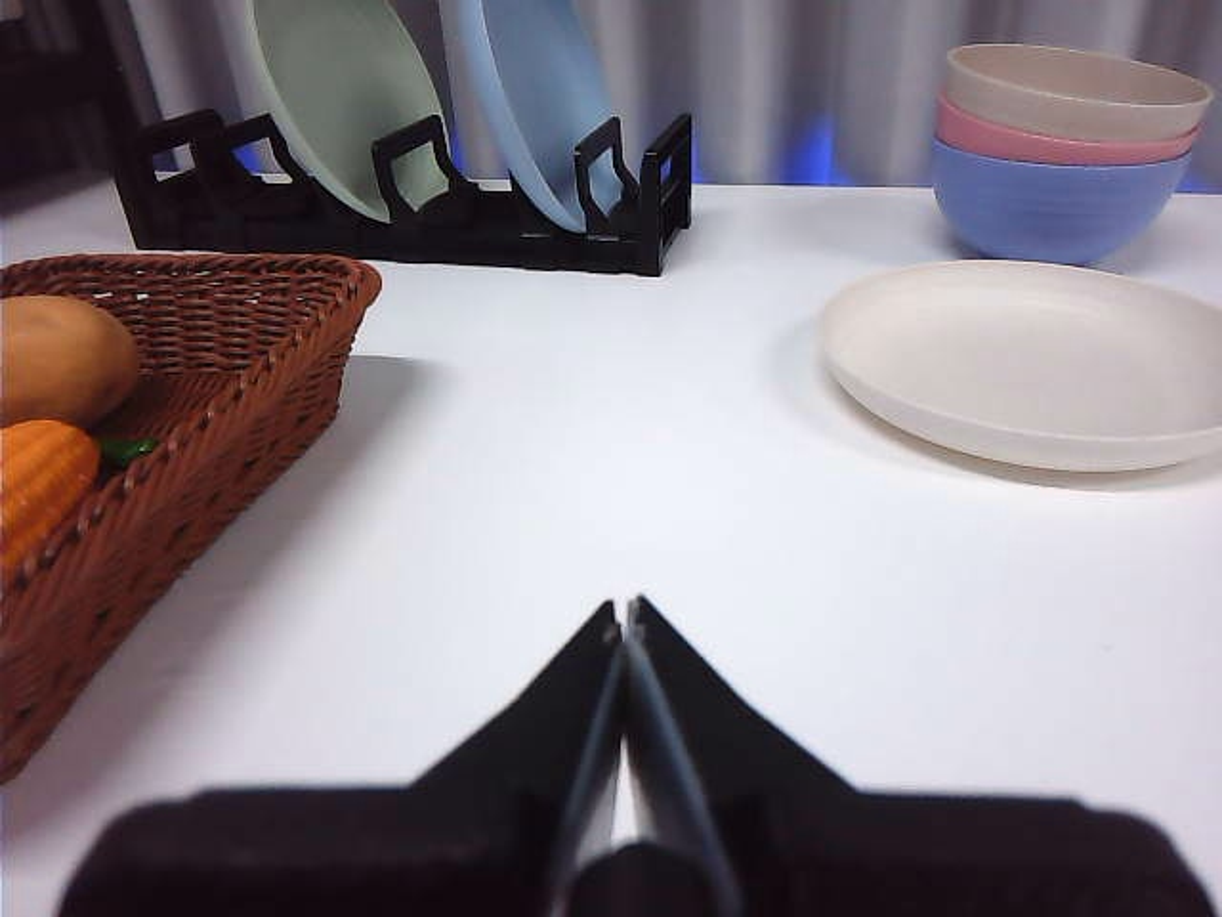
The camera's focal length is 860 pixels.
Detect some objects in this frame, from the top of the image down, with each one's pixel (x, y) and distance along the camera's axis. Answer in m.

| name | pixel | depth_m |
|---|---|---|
| white plate | [337, 77] | 0.605 |
| blue plate | [539, 83] | 0.599 |
| gray curtain | [776, 90] | 0.708 |
| beige bowl | [1060, 92] | 0.567 |
| pink bowl | [959, 128] | 0.509 |
| black dish rack | [182, 184] | 0.640 |
| blue bowl | [1075, 214] | 0.490 |
| brown wicker basket | [245, 358] | 0.417 |
| brown potato | [63, 358] | 0.338 |
| white plate | [1037, 365] | 0.425 |
| orange corn | [46, 467] | 0.286 |

